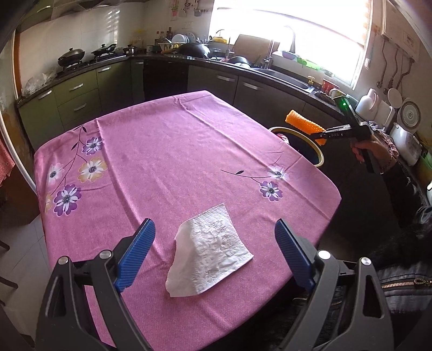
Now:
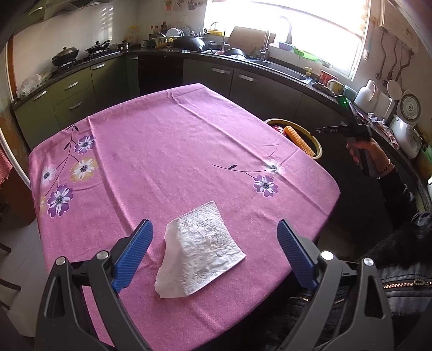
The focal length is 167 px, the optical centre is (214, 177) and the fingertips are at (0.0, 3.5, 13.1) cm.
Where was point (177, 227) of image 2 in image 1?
[191, 227]
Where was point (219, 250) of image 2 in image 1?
[228, 251]
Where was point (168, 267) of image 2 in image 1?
[180, 266]
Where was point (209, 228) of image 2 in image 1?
[219, 229]
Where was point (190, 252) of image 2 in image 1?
[202, 251]
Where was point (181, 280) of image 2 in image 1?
[193, 278]
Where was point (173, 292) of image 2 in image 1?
[184, 291]
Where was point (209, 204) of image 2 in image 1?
[219, 206]
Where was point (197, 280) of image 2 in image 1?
[207, 279]
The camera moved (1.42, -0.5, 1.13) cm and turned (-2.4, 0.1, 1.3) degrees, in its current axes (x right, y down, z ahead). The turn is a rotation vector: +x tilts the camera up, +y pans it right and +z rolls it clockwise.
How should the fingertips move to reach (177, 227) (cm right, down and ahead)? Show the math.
Same point in image 1: (191, 227)
Lens distortion: too large to triangulate
Depth ≈ 17.3 cm
Right of the camera ≈ -4.0 cm
Down from the camera ≈ 5.5 cm
From the fingertips = (right, down, depth) − fingertips = (-4.0, 5.5, 17.3) − (0.0, 3.5, 13.1) = (-4.0, 2.0, 4.2) cm
Would the fingertips close on that exact spot? no
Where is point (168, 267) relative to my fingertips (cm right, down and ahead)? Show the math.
Same point in image 1: (180, 266)
Lens distortion: too large to triangulate
Depth ≈ 15.9 cm
Right of the camera ≈ -5.1 cm
Down from the camera ≈ 10.0 cm
From the fingertips = (right, down, depth) − fingertips = (-5.1, 10.0, 15.9) − (0.0, 3.5, 13.1) = (-5.1, 6.5, 2.8) cm
Would the fingertips close on that exact spot? no
